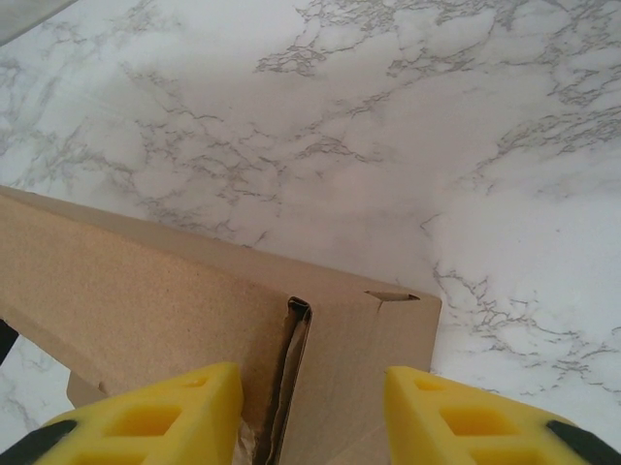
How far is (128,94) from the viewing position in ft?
1.310

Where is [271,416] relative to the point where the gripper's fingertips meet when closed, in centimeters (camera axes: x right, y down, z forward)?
(-1.0, 0.7, -0.3)

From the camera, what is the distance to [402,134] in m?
0.244

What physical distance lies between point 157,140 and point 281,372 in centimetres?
33.4

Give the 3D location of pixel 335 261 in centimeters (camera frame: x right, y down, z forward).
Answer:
(1.7, 1.7, 25.8)

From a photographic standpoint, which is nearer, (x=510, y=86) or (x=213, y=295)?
(x=213, y=295)

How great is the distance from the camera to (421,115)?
0.239 m

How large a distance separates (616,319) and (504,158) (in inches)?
3.81

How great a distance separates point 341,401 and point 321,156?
191 mm

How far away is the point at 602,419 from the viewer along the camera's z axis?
7.06 inches

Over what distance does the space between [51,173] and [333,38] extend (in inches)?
15.23

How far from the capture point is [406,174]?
240mm

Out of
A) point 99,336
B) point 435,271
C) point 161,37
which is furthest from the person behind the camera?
point 161,37

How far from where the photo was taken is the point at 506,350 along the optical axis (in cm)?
20.2

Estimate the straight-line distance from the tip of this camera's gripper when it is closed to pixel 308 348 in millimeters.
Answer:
9

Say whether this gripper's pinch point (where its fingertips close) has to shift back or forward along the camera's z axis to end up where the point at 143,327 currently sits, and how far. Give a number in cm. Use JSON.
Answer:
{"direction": "forward", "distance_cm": 2.2}

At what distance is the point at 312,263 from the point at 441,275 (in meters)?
0.086

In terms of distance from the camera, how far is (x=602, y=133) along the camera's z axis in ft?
0.627

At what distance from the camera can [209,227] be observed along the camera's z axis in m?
0.320

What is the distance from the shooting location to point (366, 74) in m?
0.261

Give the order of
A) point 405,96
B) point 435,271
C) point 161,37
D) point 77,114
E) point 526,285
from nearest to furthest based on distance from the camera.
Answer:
point 526,285
point 435,271
point 405,96
point 161,37
point 77,114

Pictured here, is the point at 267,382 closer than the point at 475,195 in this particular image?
Yes

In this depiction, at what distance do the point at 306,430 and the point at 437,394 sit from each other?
0.134ft

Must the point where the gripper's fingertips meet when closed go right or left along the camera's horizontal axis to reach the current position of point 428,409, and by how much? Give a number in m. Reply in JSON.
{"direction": "right", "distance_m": 0.020}

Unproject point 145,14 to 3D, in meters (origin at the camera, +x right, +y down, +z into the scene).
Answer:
(-0.175, -0.235, 0.401)

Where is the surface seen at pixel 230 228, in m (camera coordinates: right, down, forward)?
(-0.064, -0.006, 0.308)
